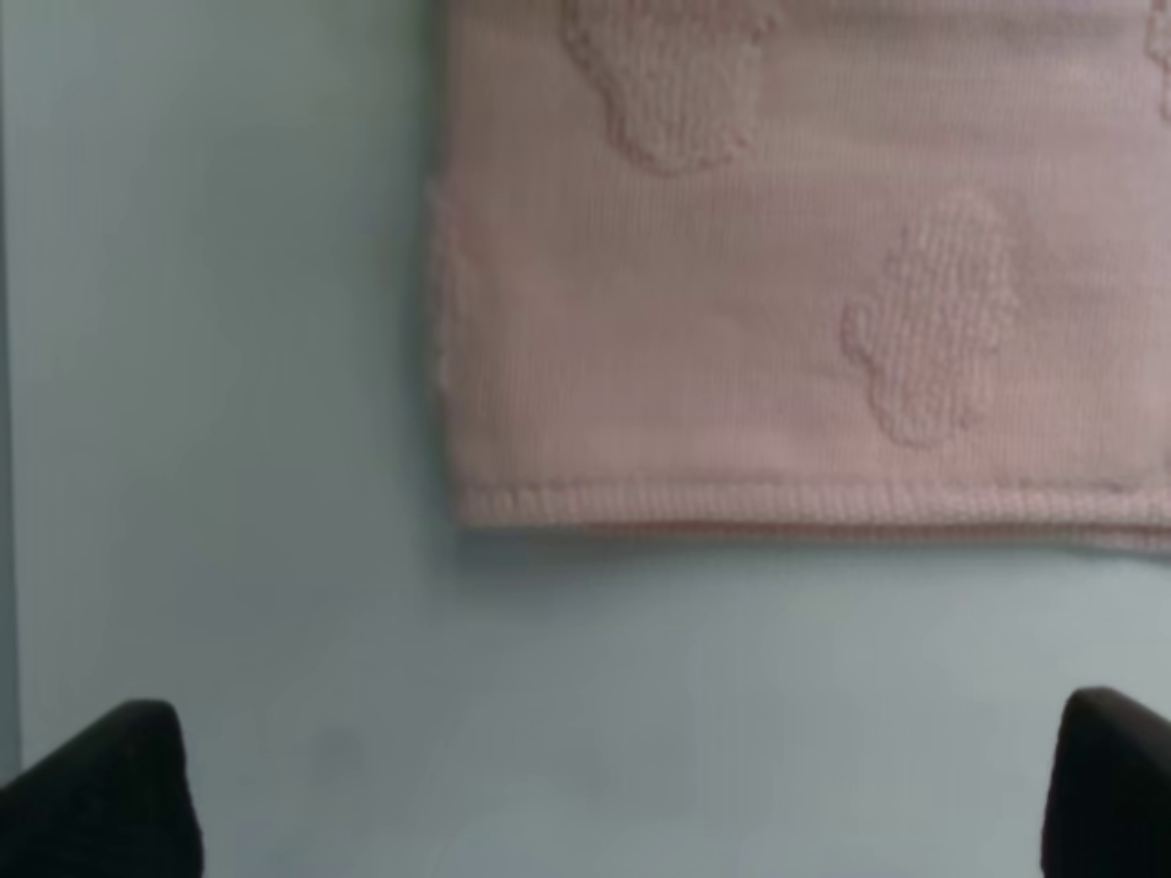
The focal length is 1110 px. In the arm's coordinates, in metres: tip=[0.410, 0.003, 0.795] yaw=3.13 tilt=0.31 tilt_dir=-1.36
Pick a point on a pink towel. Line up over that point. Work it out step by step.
Pink towel: at (798, 266)
Where the gripper would land: (617, 589)
Offset right in the picture: about 0.027 m
Offset up in the picture: about 0.052 m
Picture right, in the arm's axes = (cos(yaw), sin(yaw)) = (cos(3.13), sin(3.13)) = (-1.000, 0.012)
Picture up, in the arm's axes = (-sin(yaw), cos(yaw)) = (-0.012, -1.000)
Move = offset right * picture right + offset up * picture up = 0.027 * (-1.000, 0.012) + 0.052 * (-0.012, -1.000) = (-0.028, -0.052) m
New position = tip + move = (0.410, 0.003) + (-0.028, -0.052) = (0.382, -0.049) m
Length of the move = sqrt((-0.028)^2 + (-0.052)^2) = 0.059 m
Lined up before moving (within 0.02 m)? 0.059 >= 0.02, so no
